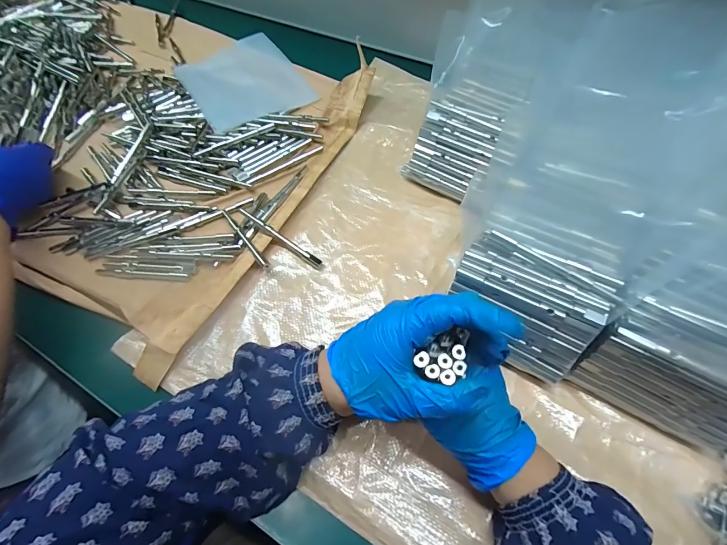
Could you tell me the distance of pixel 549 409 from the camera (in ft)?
1.009

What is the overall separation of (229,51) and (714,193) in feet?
2.176

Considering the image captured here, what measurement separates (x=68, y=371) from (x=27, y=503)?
201 millimetres

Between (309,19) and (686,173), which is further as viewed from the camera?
(309,19)

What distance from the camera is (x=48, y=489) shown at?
220 millimetres

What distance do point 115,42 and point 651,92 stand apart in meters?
0.819

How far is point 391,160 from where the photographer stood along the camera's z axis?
45.9cm

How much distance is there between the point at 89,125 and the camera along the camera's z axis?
531mm

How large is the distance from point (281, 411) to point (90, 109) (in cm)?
59.2

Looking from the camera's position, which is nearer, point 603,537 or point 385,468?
point 603,537

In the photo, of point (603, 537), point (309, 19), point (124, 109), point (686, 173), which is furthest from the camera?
point (309, 19)

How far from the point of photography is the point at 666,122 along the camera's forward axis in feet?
1.069

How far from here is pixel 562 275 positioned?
279 millimetres

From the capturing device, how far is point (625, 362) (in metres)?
0.268

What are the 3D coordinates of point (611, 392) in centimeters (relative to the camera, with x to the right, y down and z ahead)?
(21.1, 10.2, 29.4)

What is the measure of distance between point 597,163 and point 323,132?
13.18 inches

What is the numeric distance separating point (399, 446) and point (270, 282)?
0.680 feet

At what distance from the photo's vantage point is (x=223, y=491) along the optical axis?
25.1cm

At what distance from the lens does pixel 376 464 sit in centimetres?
28.8

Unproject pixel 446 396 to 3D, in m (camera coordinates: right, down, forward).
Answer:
(0.051, 0.077, 0.216)

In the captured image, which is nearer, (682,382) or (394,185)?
(682,382)

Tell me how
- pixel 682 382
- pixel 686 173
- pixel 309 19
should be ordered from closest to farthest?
pixel 682 382 → pixel 686 173 → pixel 309 19

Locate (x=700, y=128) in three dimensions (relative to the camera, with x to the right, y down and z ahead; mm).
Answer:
(307, -131, 315)
